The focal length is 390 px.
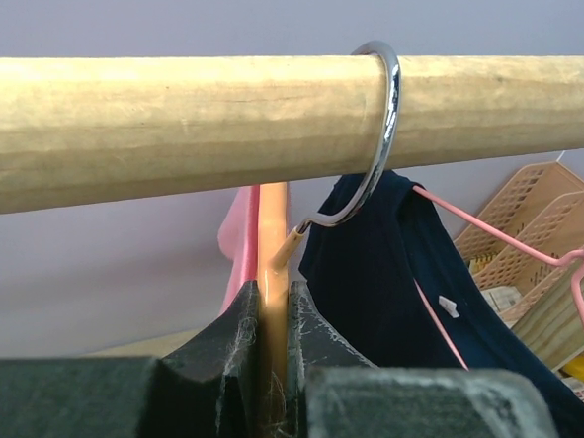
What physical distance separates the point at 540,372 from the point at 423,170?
1.311 ft

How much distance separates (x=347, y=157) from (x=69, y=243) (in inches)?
19.04

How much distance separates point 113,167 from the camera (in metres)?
0.07

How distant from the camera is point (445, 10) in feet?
1.38

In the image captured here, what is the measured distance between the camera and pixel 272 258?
139mm

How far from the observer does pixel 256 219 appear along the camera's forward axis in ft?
0.54

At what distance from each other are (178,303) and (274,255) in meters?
0.52

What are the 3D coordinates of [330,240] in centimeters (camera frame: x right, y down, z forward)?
(4.2, 2.4, 42.0)

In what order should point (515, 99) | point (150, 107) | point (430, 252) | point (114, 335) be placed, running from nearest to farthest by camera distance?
point (150, 107) < point (515, 99) < point (430, 252) < point (114, 335)

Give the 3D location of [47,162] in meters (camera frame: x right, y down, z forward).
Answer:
(-0.041, -0.009, 0.065)

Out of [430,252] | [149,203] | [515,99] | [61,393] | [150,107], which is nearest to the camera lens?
[61,393]

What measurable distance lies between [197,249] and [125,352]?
0.744 feet

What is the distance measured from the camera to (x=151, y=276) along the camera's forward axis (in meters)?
0.55

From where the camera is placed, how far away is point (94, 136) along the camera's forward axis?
0.07 m

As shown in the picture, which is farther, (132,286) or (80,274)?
(132,286)

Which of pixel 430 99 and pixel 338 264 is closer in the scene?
pixel 430 99

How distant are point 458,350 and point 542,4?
1.417 ft

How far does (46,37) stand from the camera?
324 millimetres

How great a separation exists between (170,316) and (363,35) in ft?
1.63

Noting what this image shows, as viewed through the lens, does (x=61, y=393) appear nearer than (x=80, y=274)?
Yes

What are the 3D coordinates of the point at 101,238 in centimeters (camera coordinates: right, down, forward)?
(-23.9, 2.5, 48.4)

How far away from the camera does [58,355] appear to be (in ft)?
1.95

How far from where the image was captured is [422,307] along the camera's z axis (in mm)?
299
